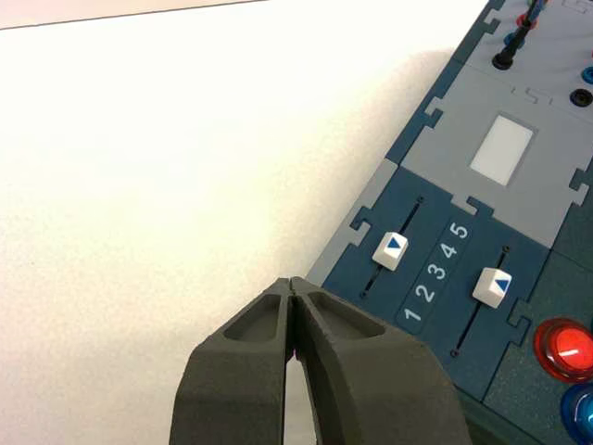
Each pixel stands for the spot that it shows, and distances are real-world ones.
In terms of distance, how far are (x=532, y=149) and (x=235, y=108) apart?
0.774 ft

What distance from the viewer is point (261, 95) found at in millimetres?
374

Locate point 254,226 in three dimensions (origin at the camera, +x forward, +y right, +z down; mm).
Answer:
(325, -35, 3)

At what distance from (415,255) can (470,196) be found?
0.054 m

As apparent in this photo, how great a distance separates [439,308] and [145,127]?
0.284 m

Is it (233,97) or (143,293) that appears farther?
(233,97)

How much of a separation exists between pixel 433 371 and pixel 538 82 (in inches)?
11.06

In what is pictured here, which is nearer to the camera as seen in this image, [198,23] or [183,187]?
[183,187]

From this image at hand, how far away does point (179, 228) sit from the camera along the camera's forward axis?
0.321 metres

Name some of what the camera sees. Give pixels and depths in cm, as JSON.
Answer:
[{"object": "red button", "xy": [567, 346], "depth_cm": 21.3}]

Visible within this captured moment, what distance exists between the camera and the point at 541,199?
0.832 feet

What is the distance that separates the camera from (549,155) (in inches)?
10.48

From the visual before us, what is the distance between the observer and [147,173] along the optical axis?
337mm

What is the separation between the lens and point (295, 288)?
12.8 cm

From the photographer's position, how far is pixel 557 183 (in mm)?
259

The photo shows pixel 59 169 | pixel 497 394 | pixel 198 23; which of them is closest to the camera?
pixel 497 394

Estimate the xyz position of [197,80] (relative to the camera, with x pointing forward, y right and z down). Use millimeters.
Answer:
(377, -95, -136)

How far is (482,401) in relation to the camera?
208 millimetres
